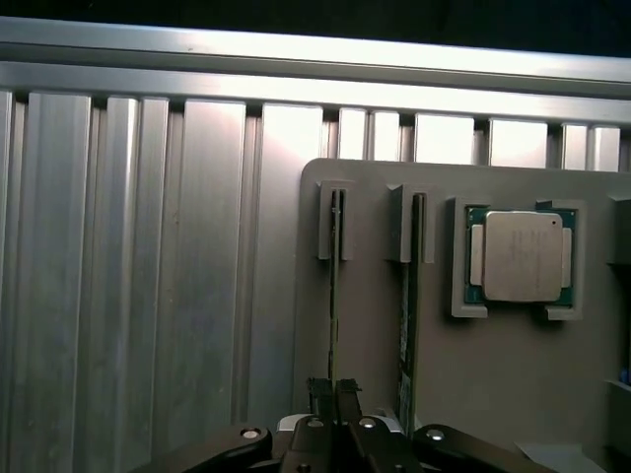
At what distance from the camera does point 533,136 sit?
0.682 ft

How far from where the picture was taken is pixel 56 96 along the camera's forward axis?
0.19 meters

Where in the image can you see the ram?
[333,295]

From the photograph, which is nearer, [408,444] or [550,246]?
[408,444]

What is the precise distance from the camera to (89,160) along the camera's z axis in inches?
7.68

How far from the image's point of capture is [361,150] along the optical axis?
0.668 ft

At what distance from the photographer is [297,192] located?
0.658 ft

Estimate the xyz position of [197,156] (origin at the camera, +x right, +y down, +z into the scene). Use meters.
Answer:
(-0.060, -0.044, 0.199)

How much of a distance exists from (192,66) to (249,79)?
3.1cm

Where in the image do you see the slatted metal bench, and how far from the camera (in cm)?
(149, 277), 19.6 cm

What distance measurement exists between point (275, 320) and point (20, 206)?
141 millimetres

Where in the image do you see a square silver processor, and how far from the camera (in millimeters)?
(518, 254), 186 millimeters

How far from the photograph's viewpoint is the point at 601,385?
0.20 meters

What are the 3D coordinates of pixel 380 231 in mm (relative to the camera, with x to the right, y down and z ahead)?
(33, -5, 198)

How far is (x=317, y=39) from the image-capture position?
0.20m

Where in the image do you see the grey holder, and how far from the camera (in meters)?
(370, 315), 0.197 meters

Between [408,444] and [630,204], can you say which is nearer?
[408,444]

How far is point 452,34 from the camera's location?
3.406 ft

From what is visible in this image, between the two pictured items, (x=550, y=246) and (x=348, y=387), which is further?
(x=550, y=246)

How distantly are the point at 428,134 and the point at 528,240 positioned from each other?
7.4cm
